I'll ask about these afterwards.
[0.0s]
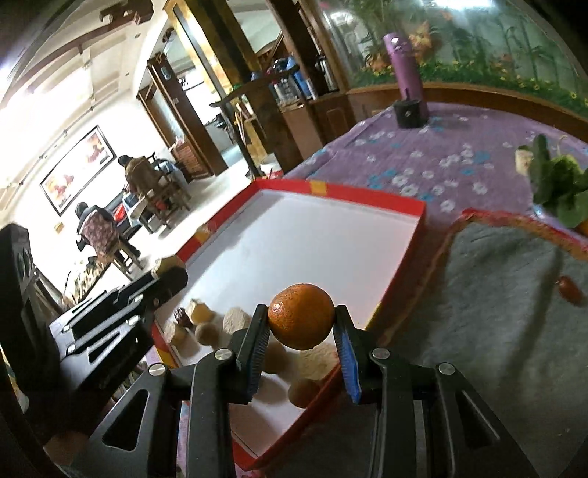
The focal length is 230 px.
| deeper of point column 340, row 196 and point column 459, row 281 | Point column 340, row 196 |
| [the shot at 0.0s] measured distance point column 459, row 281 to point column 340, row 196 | 16.2 cm |
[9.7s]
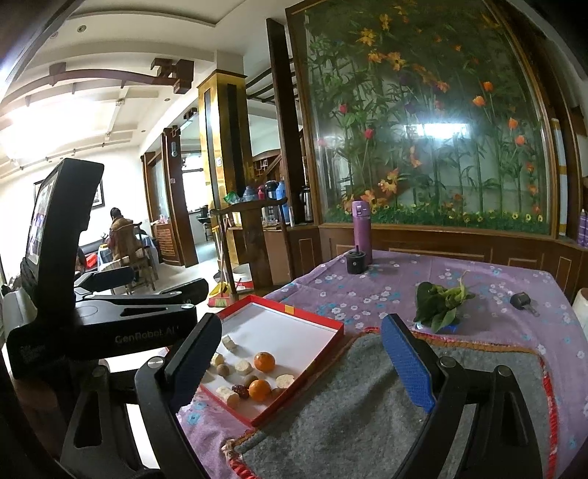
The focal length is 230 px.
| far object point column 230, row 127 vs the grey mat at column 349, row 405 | Point column 230, row 127 |
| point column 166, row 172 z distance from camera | 328.4 cm |
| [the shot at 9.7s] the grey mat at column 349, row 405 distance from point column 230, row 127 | 254.8 cm |
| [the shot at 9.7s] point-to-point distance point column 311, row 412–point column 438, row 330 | 27.7 cm |
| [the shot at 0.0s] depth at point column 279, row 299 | 10.8 cm |
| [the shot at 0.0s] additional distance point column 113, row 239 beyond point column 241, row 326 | 185.5 cm |
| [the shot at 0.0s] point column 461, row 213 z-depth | 19.5 cm |
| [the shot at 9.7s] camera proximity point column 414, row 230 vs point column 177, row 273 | Point column 414, row 230 |
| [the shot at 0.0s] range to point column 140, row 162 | 224.3 cm |
